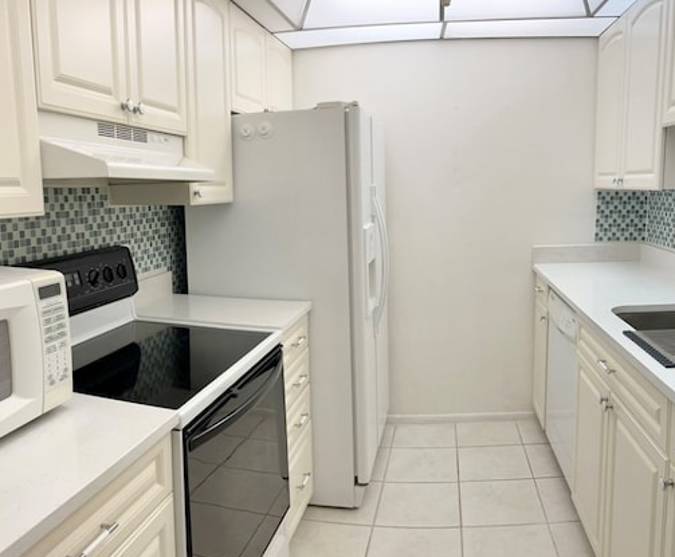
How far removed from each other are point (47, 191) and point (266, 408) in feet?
3.28

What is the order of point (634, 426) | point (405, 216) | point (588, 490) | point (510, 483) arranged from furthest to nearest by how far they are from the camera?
1. point (405, 216)
2. point (510, 483)
3. point (588, 490)
4. point (634, 426)

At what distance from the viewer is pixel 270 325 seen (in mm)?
2107

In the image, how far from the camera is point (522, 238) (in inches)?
133

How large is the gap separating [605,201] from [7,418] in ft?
10.2

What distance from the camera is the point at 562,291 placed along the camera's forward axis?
2585mm

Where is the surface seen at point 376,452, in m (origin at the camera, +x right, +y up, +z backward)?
(0.20, -0.88, -2.99)

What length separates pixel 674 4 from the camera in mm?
2264

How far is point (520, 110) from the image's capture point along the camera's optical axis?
3294mm

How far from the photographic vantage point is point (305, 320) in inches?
97.2

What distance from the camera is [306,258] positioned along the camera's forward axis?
249 centimetres

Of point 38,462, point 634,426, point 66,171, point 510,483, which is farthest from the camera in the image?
point 510,483

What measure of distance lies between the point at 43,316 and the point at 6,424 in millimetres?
223

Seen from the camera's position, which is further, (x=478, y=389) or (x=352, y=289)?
(x=478, y=389)

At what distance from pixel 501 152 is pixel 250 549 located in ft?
8.05

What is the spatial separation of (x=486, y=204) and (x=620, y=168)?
0.73 meters

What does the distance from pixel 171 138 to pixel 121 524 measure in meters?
1.31

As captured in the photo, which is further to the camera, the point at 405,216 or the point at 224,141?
the point at 405,216

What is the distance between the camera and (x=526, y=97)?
3.28 meters

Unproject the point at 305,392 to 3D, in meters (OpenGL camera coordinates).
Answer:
(-0.13, -0.47, -2.46)

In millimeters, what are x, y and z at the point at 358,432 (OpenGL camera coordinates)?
(93, -669, -2574)

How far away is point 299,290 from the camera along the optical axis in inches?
99.4

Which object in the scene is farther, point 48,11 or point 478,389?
point 478,389
